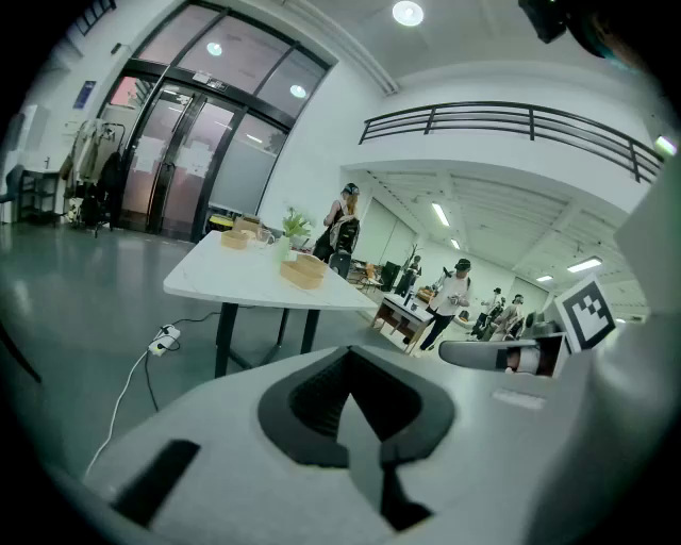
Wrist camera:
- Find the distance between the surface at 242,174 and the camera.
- 230.7 cm or so.
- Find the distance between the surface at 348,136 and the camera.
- 288.0 cm or so.
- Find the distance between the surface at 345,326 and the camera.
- 188.3 cm or so.
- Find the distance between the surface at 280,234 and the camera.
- 254.6 cm or so.
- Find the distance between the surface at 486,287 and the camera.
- 415.6 cm or so.
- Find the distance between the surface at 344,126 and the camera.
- 272.3 cm or so.
